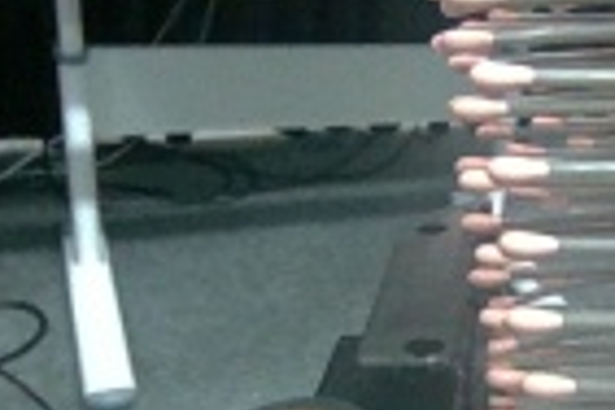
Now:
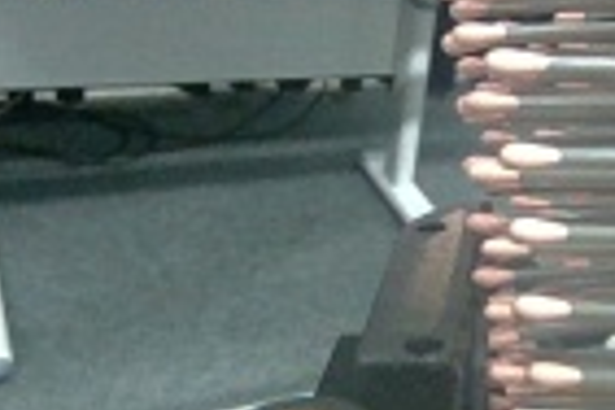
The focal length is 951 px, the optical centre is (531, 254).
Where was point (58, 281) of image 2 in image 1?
[173, 314]
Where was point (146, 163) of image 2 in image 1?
[248, 203]
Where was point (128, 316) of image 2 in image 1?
[237, 348]
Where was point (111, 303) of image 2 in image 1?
[221, 335]
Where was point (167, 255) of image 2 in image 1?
[271, 290]
